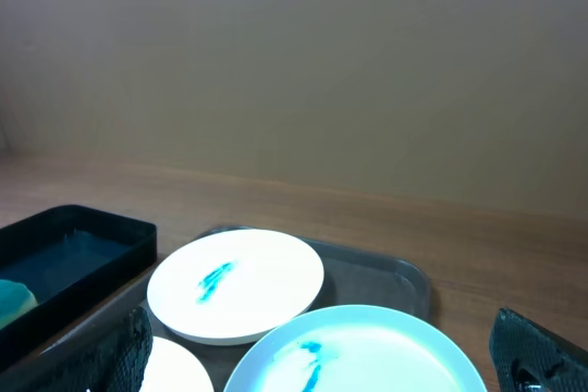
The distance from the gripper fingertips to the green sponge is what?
The green sponge sits 381 mm from the gripper's fingertips.
